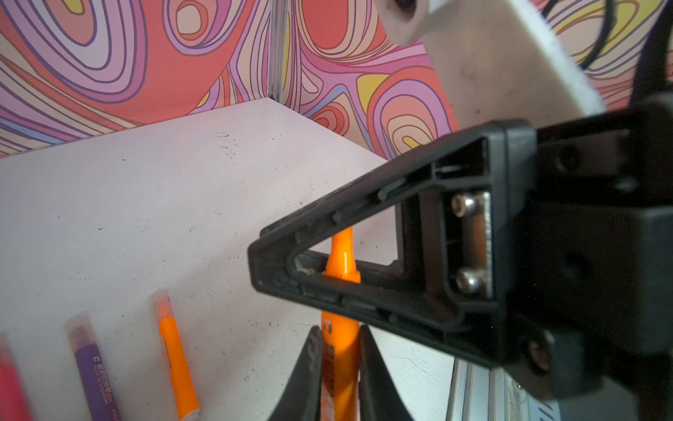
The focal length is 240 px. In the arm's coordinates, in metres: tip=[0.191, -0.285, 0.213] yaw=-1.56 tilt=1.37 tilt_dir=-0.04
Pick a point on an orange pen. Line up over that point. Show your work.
Orange pen: pixel (340, 349)
Where the gripper would land: (338, 339)
Gap right in the picture: about -0.001 m
Gap up in the picture: about -0.006 m
Picture right, in the arm's axes = (cos(yaw), sin(yaw)) = (cos(-1.56), sin(-1.56)) = (0.011, -1.000)
Picture up, in the arm's axes = (-sin(yaw), cos(yaw)) = (1.000, 0.011)
Move = gap right * picture right + gap up * picture up = -0.001 * (0.011, -1.000) + (-0.006) * (1.000, 0.011) = (-0.006, 0.001) m
New position = tip + move = (0.191, -0.285) + (-0.006, 0.001) = (0.185, -0.284) m
Distance to move = sqrt((-0.006)^2 + 0.001^2) = 0.006 m
Already lined up (within 0.02 m)? 0.006 < 0.02, so yes
